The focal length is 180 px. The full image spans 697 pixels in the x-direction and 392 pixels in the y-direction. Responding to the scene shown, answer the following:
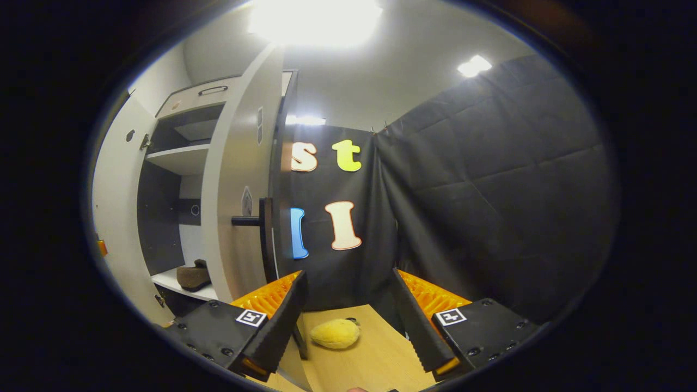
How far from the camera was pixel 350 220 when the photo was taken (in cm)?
108.1

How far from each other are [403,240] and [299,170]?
848mm

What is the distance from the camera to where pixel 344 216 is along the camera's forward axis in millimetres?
1073

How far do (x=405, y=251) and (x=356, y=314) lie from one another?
21.71 inches

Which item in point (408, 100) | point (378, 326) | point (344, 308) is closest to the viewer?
point (378, 326)

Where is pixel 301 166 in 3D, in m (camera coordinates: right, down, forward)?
(-0.304, -0.242, 1.068)

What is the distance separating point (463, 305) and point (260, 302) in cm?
13.3

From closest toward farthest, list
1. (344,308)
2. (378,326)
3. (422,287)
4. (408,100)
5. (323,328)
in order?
(422,287) → (323,328) → (378,326) → (344,308) → (408,100)

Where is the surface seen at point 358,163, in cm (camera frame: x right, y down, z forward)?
(6.6, -30.3, 124.2)

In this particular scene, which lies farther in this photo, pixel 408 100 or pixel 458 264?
pixel 408 100

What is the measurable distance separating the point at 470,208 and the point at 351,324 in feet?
2.50

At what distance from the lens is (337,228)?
1.04m

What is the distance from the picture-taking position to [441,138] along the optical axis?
31.45 inches

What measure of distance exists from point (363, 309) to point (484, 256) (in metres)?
0.77

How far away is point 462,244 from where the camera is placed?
0.69 meters

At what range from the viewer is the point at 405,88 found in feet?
3.67

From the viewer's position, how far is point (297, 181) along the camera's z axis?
1.03 metres

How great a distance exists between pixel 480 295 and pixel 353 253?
0.80m

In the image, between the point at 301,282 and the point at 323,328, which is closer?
the point at 301,282

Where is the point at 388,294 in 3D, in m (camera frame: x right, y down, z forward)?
(0.277, 0.762, 1.050)

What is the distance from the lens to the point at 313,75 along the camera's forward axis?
3.498 ft

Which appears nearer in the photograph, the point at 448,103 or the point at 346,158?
the point at 448,103

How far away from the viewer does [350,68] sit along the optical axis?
1.07 meters
